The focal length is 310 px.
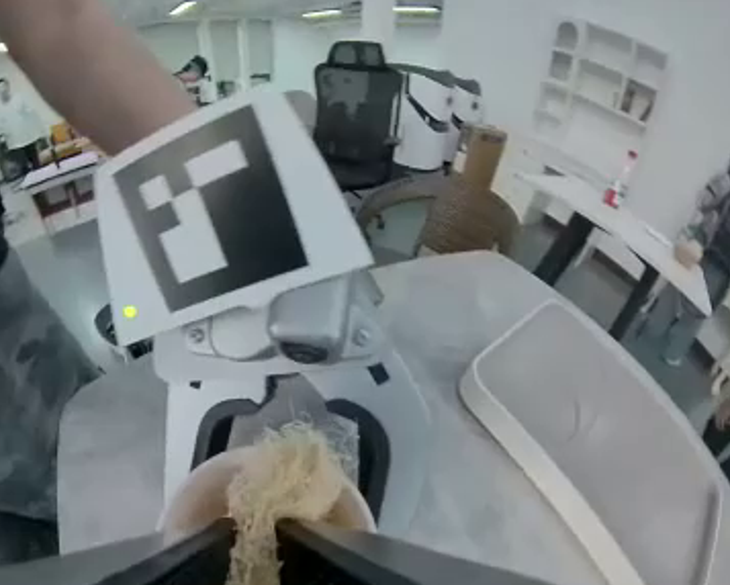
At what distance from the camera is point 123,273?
83 millimetres

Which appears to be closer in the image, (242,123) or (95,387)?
(242,123)

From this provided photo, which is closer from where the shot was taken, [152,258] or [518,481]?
[152,258]

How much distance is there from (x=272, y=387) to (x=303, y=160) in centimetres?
9.2

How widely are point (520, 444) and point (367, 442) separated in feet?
0.539

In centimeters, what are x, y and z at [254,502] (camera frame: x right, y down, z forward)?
(-3.6, 7.4, 8.8)

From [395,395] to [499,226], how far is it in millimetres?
913

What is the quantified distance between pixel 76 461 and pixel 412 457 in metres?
0.234

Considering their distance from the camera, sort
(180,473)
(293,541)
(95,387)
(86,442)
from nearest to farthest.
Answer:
(293,541) → (180,473) → (86,442) → (95,387)

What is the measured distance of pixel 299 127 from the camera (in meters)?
0.089

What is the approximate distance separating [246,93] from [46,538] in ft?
1.371

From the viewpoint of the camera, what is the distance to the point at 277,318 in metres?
0.095

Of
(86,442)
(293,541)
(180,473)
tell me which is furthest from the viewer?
(86,442)

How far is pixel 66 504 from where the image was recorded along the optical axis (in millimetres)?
111

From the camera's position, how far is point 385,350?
125 mm

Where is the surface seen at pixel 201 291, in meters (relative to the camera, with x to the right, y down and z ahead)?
(-0.051, -0.002, 0.090)

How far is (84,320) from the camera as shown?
1.070m

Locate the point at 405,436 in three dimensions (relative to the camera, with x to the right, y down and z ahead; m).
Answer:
(0.019, 0.058, 0.123)

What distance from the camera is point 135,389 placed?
19.7 centimetres

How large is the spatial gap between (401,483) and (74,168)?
9.255 feet

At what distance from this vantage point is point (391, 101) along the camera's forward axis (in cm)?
179.1

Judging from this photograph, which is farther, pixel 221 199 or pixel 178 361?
pixel 178 361

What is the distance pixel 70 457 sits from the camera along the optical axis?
5.36 inches
